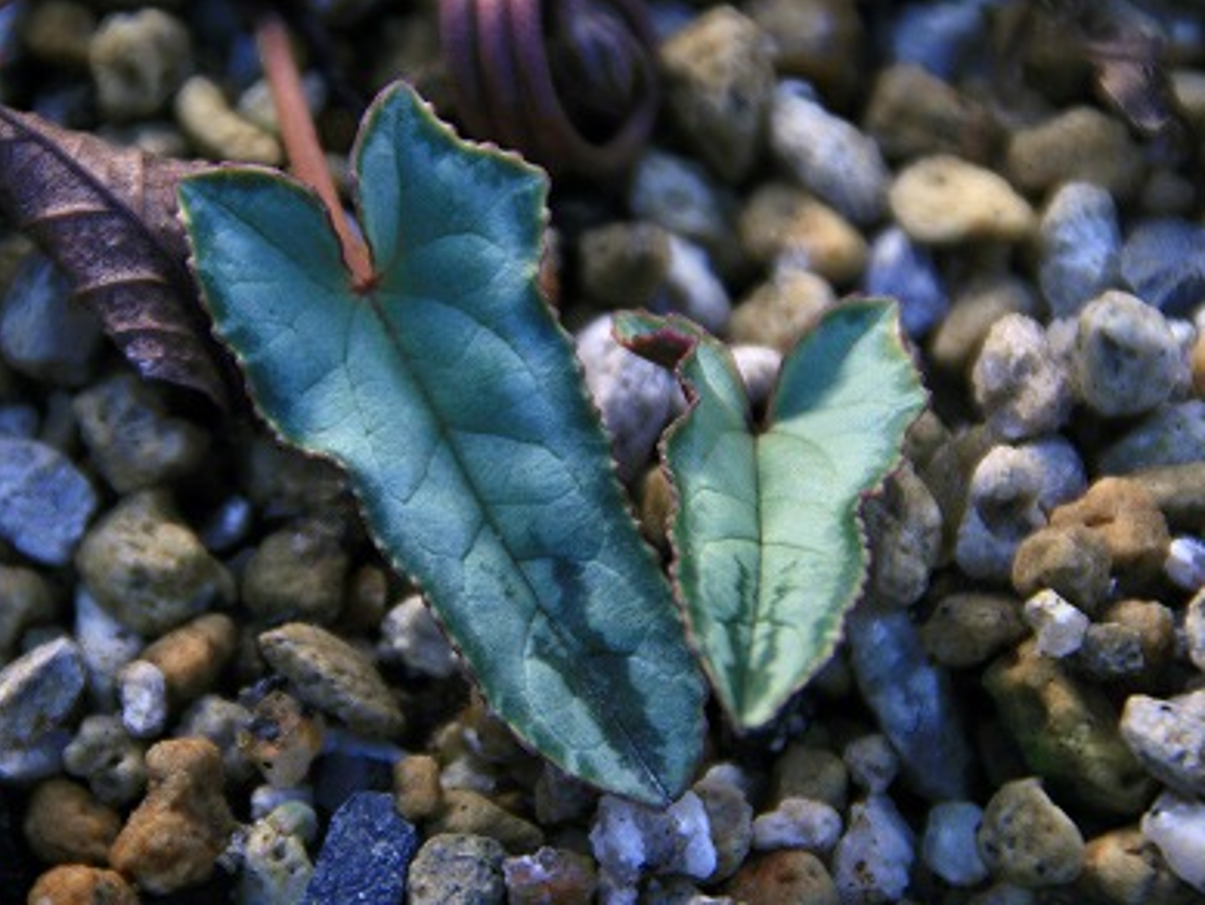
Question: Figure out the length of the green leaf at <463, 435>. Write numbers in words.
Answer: four centimetres

